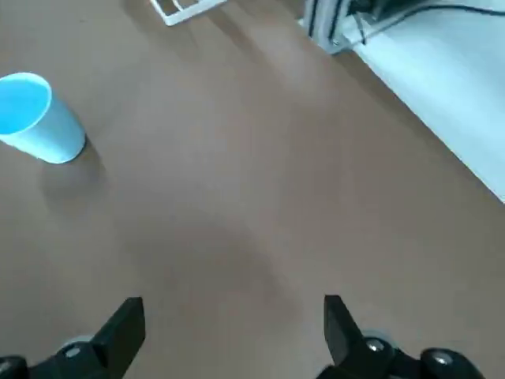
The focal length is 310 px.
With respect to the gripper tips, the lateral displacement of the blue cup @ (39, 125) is 8.2 in left.
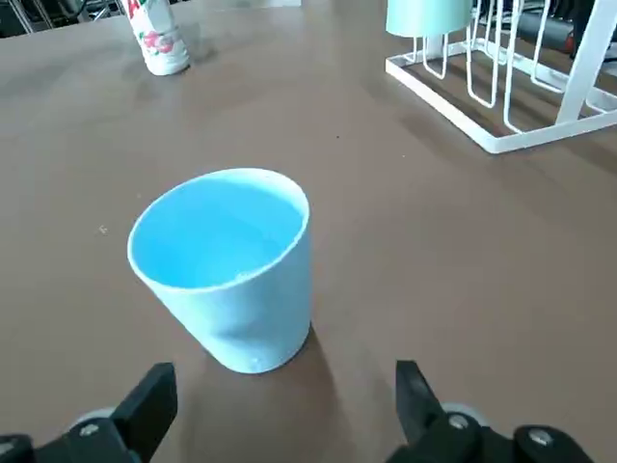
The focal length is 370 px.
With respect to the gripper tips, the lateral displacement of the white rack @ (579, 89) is 8.6 in right.
